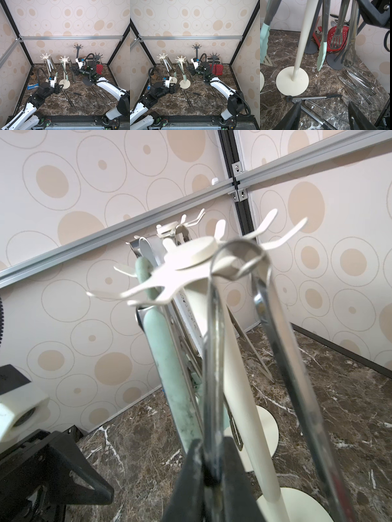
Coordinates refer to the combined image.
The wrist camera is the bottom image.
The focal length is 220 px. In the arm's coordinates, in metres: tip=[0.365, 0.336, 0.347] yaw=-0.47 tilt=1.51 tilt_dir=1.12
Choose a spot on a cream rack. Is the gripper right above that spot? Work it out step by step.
Cream rack: pixel (198, 255)
Spot straight below the gripper: (213, 449)
Gap right in the picture ≈ 0.014 m (as if seen from straight overhead; perspective puts the point's pixel left of the landing spot)
Gap up in the picture ≈ 0.042 m
Picture right, in the arm's axes = (cos(yaw), sin(yaw)) = (cos(-0.47), sin(-0.47)) = (0.892, -0.453)
Picture up, in the arm's axes = (-sin(yaw), cos(yaw)) = (0.453, 0.892)
Move = gap right * picture right + gap up * picture up = 0.014 * (0.892, -0.453) + 0.042 * (0.453, 0.892) = (0.032, 0.031) m
Goal = tip + move = (0.365, 0.336) + (0.032, 0.031) = (0.397, 0.367) m
Distance to move = sqrt(0.032^2 + 0.031^2) = 0.045 m
Lined up (within 0.02 m)? 0.045 >= 0.02, so no
